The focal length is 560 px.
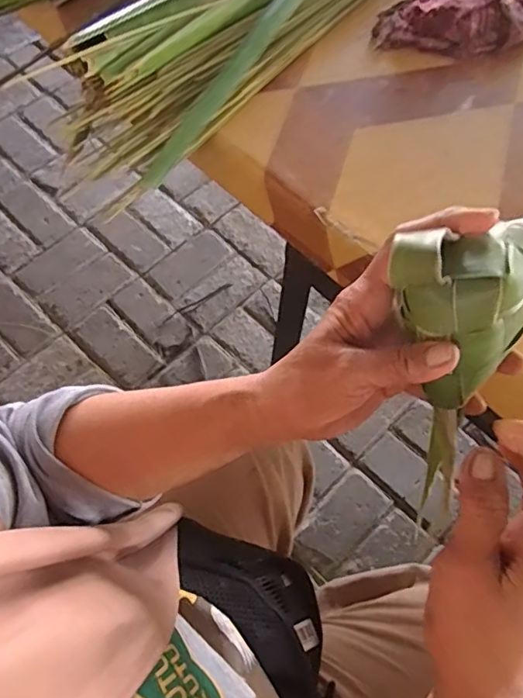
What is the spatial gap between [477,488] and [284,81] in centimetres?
47.5

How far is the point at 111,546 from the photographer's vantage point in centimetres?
32.8

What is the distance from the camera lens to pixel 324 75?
0.593m

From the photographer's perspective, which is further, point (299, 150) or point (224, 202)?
point (224, 202)

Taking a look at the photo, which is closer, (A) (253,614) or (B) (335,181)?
(A) (253,614)

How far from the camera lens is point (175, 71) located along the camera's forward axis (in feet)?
1.841

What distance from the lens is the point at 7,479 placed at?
317 mm

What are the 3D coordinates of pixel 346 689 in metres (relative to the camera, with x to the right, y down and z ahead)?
(0.075, 0.300, 0.480)

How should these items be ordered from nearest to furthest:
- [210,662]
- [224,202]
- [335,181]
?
1. [210,662]
2. [335,181]
3. [224,202]

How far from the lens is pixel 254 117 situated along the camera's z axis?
0.558 m

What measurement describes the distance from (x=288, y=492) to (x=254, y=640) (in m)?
0.207

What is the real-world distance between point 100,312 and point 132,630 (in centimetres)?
108.7

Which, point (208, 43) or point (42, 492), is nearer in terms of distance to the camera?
point (42, 492)

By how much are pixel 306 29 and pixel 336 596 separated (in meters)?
0.613

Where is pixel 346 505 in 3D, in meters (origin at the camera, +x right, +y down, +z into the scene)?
(0.167, 0.307, 1.090)

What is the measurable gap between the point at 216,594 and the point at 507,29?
62.0 cm

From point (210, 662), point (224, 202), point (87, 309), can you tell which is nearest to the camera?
point (210, 662)

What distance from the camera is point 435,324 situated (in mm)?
270

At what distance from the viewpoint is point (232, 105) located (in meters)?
0.555

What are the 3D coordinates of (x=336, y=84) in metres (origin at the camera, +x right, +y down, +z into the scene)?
(0.075, -0.264, 0.586)

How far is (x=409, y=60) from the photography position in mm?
608

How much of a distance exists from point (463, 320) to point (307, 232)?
276 mm

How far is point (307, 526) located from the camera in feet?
3.497
